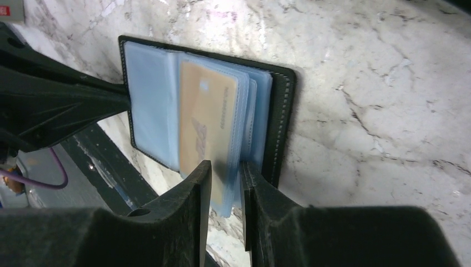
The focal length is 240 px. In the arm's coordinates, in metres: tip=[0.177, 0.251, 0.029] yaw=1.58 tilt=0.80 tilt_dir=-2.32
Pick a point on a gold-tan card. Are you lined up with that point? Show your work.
Gold-tan card: at (208, 87)
Where the gripper would land if it went straight down: (226, 164)
Error right in the image ~ -0.016 m
Error up in the image ~ 0.046 m
Image right, in the arm's axes = (cos(yaw), sin(yaw)) = (cos(1.58), sin(1.58)) = (-0.009, 1.000)
Image up, in the arm's axes = (-sin(yaw), cos(yaw)) = (-1.000, -0.009)
Move = error right * image right + error up * image up = -0.016 * (-0.009, 1.000) + 0.046 * (-1.000, -0.009) = (-0.046, -0.016) m
New position = tip + move = (0.177, 0.251) + (-0.046, -0.016) = (0.131, 0.235) m
Distance to move = sqrt((-0.046)**2 + (-0.016)**2) = 0.049 m
Lined up (within 0.02 m)? 0.049 >= 0.02, so no
